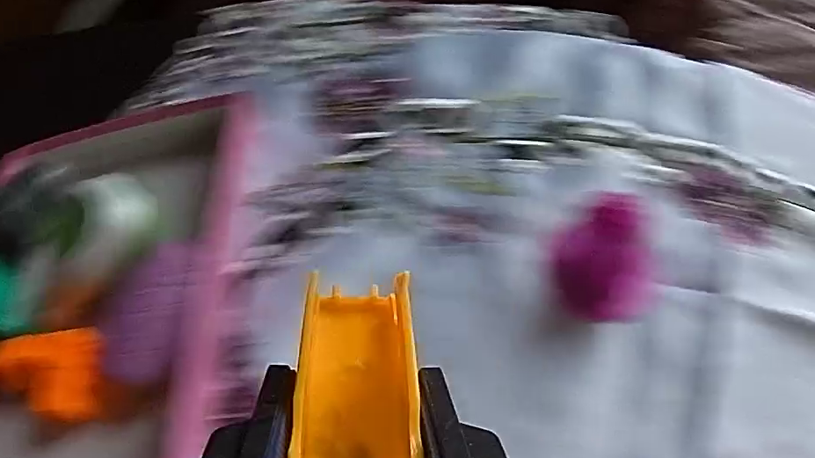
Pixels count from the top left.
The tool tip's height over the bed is 0.076 m.
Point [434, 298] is 0.000 m above the bed.
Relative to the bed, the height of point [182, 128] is 0.017 m.
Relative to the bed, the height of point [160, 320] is 0.026 m.
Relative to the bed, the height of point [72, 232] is 0.047 m.
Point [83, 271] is 0.035 m above the bed.
